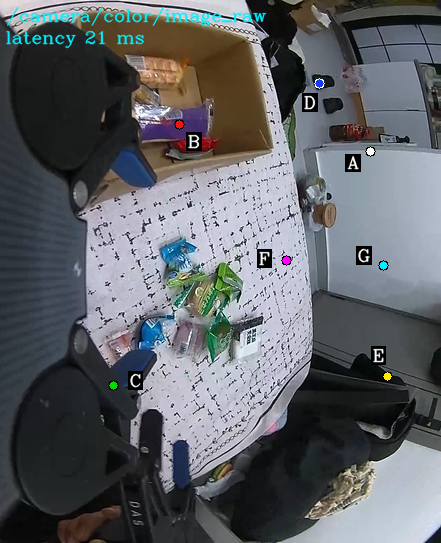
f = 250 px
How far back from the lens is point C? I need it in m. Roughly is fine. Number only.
0.07
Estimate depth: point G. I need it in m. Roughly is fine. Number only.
1.22
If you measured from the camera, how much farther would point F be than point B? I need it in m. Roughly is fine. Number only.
0.23
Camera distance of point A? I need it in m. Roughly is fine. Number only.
1.00
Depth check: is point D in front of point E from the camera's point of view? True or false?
false
